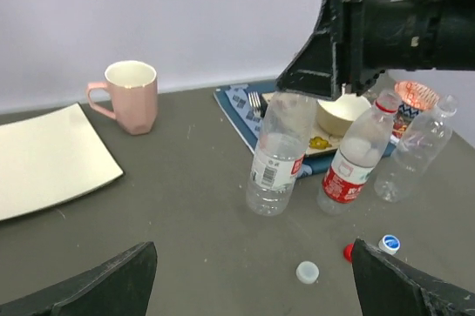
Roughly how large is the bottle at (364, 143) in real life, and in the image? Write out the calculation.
Physical size ~ 22.1 cm
Opposite edges: (323, 211), (395, 92)
Size in pixels = sqrt((395 - 323)**2 + (211 - 92)**2) = 139 px
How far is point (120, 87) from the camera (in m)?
0.550
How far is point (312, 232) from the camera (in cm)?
56.4
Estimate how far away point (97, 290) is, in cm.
9.6
